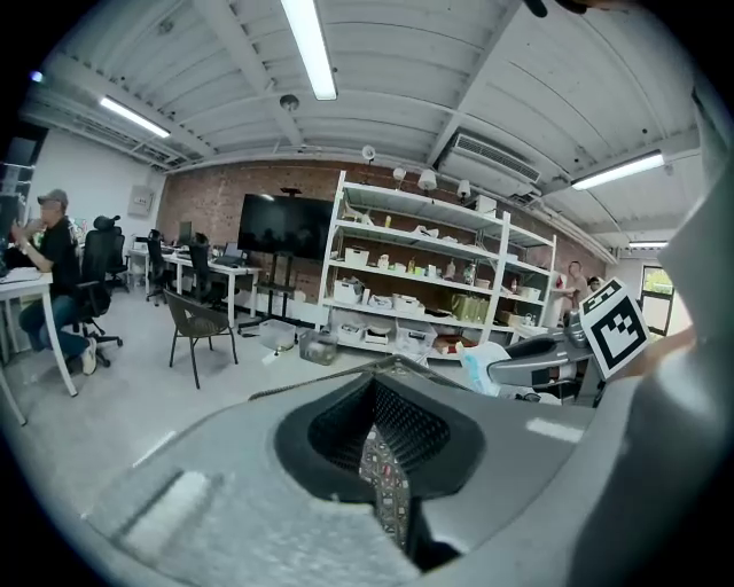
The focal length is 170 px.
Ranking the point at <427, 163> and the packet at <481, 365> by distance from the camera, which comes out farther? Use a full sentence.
Looking at the point at <427, 163> and the packet at <481, 365>, the one further back is the point at <427, 163>.
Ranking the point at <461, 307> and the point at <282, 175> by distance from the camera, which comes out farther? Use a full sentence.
Looking at the point at <461, 307> and the point at <282, 175>, the one further back is the point at <282, 175>.
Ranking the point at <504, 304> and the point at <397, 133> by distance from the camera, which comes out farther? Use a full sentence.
Looking at the point at <504, 304> and the point at <397, 133>, the one further back is the point at <504, 304>.
